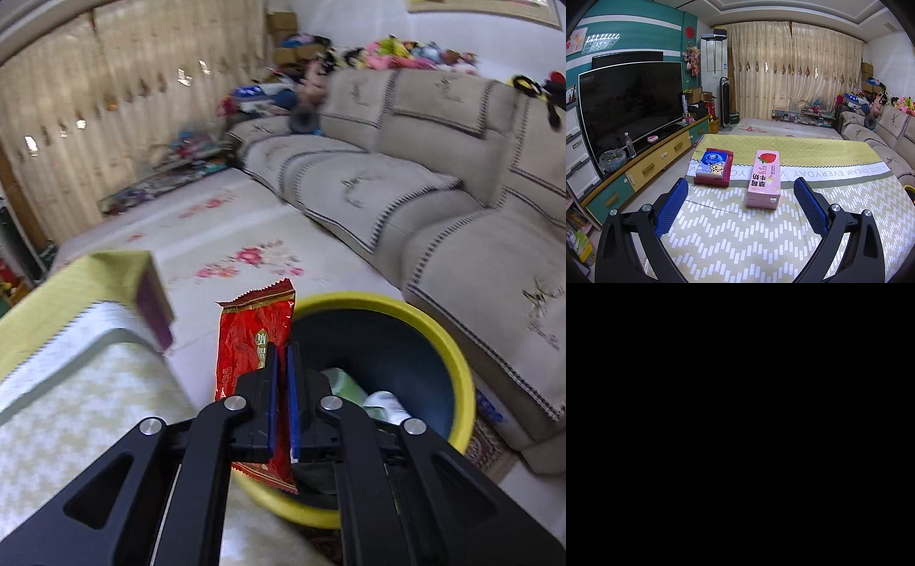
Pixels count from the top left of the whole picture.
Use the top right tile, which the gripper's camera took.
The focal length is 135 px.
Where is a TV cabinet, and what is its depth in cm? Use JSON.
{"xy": [653, 161], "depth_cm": 113.8}
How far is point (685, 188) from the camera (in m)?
0.100
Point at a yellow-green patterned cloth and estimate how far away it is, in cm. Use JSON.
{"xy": [762, 239], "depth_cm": 14.9}
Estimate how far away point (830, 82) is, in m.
2.092
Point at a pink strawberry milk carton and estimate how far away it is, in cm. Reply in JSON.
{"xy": [764, 179], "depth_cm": 21.0}
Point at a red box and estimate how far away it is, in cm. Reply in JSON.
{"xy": [726, 174], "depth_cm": 26.6}
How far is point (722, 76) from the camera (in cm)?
230.0
